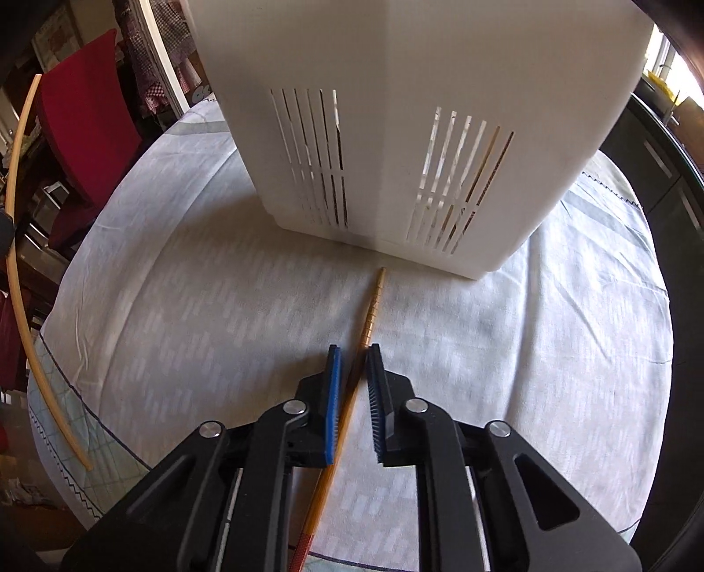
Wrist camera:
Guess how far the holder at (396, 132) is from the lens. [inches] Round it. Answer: About 3 in
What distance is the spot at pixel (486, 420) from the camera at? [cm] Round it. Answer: About 11 cm
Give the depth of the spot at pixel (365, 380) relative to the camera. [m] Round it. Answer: About 0.12 m
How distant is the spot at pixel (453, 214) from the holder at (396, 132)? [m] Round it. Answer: About 0.04 m
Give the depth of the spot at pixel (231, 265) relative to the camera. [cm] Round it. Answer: About 15 cm
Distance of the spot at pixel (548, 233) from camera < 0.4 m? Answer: Yes
